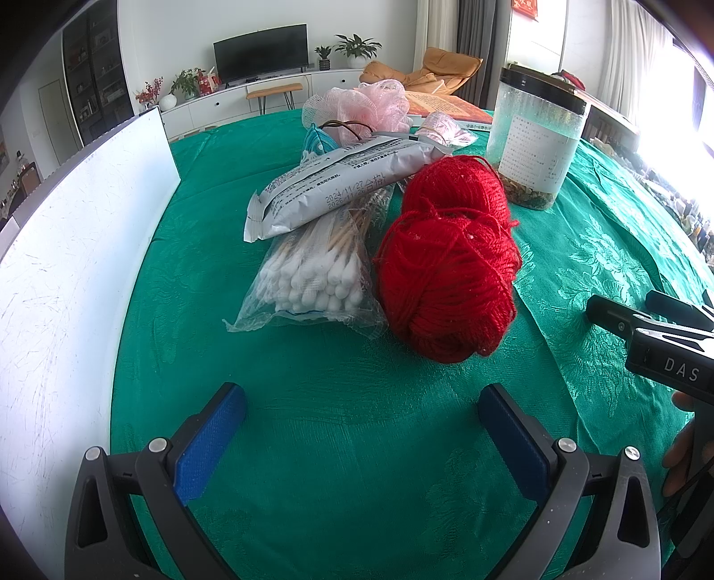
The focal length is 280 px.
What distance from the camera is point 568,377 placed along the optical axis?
4.22 inches

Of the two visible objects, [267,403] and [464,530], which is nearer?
[464,530]

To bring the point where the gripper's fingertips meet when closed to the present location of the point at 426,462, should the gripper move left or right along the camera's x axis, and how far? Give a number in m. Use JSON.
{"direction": "right", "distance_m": 0.025}

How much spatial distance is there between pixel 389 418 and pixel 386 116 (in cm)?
22.0

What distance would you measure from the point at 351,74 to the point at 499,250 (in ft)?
8.773

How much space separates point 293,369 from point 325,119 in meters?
0.187

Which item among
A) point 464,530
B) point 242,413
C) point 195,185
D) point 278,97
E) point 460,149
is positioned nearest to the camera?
point 464,530

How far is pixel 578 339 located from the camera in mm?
120

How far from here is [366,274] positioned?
0.109 metres

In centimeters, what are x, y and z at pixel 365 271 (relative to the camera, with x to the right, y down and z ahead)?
(0.2, -1.4, 11.0)

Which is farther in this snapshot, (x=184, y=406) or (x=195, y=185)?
(x=195, y=185)

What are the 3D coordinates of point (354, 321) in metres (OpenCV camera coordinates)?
(-0.002, 0.006, 0.113)

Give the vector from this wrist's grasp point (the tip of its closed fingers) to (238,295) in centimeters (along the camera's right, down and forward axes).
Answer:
(-6.5, -4.1, 0.8)

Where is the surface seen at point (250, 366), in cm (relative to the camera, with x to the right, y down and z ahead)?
(-4.9, 2.7, 11.5)

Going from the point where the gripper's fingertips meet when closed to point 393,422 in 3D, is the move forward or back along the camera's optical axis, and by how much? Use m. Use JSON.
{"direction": "back", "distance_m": 0.029}

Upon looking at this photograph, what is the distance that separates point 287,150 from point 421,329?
258mm

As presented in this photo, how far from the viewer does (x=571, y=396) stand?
3.96 inches

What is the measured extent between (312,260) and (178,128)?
2.856 meters

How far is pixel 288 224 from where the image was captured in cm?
12.6

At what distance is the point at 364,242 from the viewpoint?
11.9 centimetres

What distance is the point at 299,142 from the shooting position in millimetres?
265

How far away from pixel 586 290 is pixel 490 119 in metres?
0.324

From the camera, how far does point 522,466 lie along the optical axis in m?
0.064

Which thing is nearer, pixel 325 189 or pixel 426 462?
pixel 426 462

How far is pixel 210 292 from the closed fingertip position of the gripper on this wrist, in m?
0.095

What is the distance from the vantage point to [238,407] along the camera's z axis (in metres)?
0.096

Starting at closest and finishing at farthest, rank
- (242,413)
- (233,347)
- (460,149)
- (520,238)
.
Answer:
1. (242,413)
2. (233,347)
3. (520,238)
4. (460,149)
